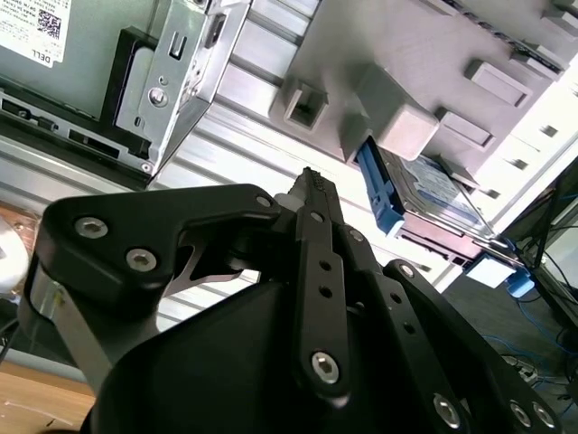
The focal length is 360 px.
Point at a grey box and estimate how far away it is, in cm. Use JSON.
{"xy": [482, 72], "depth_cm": 30.6}
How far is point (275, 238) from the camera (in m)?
0.111
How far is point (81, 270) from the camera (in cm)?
6.9
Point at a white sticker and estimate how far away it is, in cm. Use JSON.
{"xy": [32, 24], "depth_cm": 16.9}
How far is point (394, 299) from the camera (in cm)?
9.6
